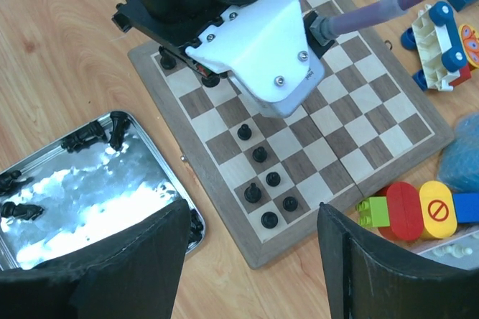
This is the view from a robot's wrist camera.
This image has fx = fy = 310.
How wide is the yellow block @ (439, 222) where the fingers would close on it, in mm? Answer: I'd put it at 37mm.
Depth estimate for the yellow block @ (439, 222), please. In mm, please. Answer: Looks like 331mm.
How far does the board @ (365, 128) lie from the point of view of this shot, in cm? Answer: Looks like 35.8cm.
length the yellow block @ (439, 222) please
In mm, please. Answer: It's 63mm long.
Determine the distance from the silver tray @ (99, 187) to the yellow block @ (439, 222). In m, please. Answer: 0.373m or so.
